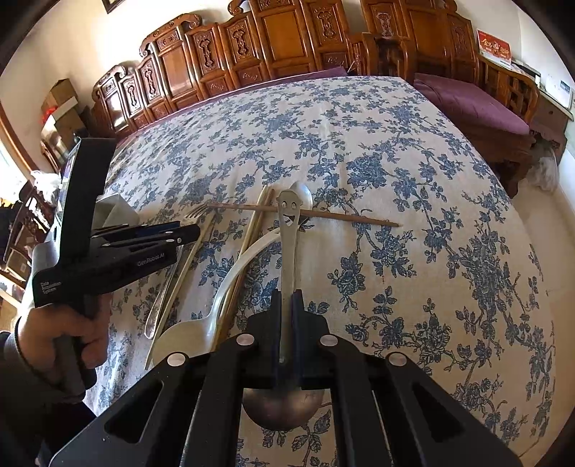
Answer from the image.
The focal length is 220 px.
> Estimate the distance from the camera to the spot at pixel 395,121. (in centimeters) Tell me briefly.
Roughly 29.9cm.
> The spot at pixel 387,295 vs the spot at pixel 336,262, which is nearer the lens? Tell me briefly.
That's the spot at pixel 387,295.
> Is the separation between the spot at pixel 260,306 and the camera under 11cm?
No
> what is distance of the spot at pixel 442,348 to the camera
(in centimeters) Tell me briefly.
The depth is 12.2cm.
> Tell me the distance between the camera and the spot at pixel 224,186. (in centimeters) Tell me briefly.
28.7cm.
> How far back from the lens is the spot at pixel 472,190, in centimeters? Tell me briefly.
About 19.0cm.
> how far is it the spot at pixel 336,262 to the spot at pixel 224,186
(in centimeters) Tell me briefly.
Around 18.7cm, point to point.
